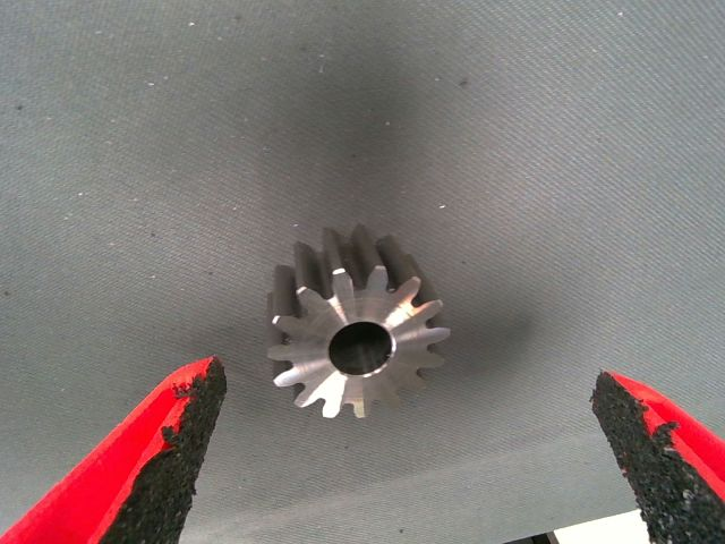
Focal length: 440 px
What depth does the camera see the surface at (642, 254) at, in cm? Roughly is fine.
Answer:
~13 centimetres
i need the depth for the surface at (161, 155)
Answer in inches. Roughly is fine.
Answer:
~4 inches
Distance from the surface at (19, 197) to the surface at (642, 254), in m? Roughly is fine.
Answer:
~0.16 metres
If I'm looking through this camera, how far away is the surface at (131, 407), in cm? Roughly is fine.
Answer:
~12 centimetres
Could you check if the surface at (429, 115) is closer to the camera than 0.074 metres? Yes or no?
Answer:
no
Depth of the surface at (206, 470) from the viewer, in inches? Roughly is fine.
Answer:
~5 inches
